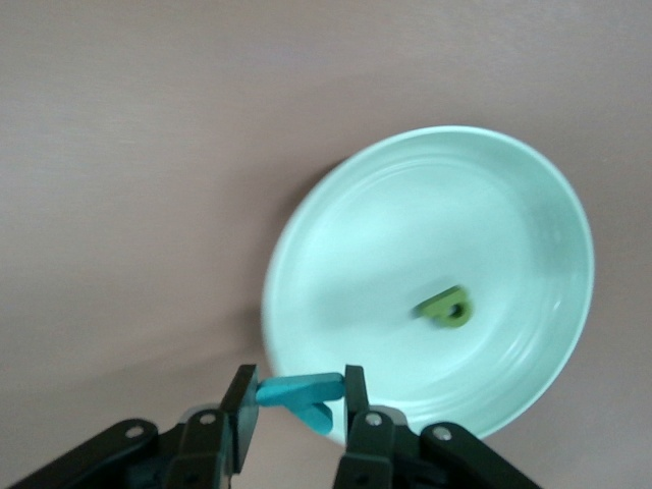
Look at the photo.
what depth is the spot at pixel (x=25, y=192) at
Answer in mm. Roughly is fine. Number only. 197
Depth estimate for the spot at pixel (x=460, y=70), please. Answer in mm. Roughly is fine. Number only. 223
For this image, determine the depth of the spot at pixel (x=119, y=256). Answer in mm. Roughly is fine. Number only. 212
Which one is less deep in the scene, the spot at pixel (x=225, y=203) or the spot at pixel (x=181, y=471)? spot at pixel (x=181, y=471)
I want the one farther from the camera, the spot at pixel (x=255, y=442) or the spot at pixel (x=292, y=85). spot at pixel (x=255, y=442)
